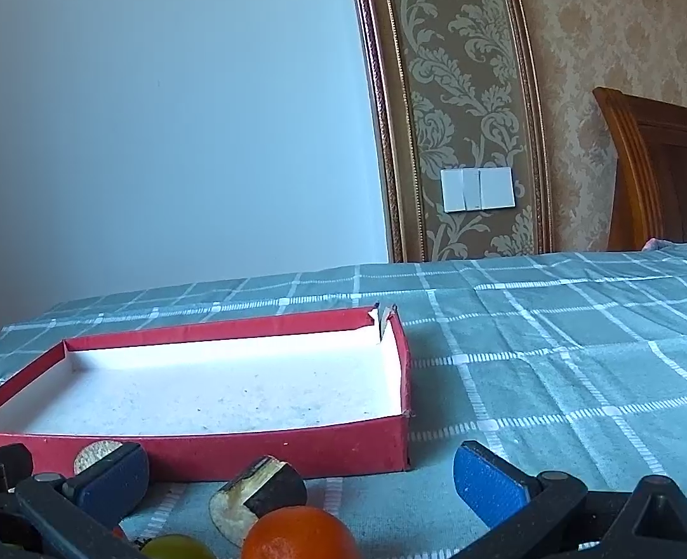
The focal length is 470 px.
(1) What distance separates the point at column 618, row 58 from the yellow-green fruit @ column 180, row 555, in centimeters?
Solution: 147 cm
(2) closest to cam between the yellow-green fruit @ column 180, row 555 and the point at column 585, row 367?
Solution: the yellow-green fruit @ column 180, row 555
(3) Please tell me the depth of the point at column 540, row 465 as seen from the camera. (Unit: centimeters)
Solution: 23 cm
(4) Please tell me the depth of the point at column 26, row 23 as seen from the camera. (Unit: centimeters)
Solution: 78 cm
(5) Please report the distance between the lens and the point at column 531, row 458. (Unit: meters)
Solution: 0.23 m
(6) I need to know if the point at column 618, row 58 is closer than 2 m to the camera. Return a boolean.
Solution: true
